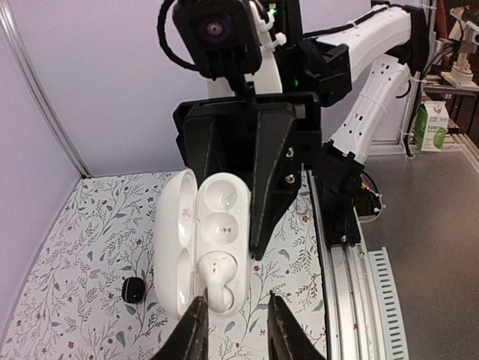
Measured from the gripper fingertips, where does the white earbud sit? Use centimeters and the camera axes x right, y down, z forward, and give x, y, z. (-0.8, -1.5, 0.6)
